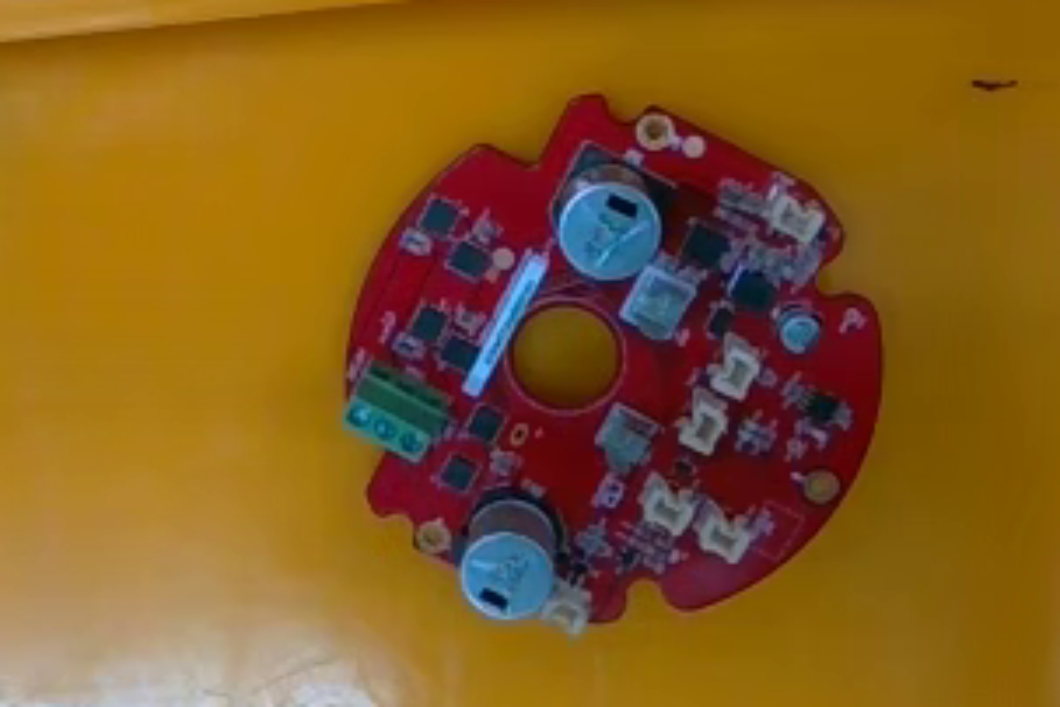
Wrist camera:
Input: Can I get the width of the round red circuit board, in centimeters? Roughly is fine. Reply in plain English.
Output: I'd estimate 9 centimeters.
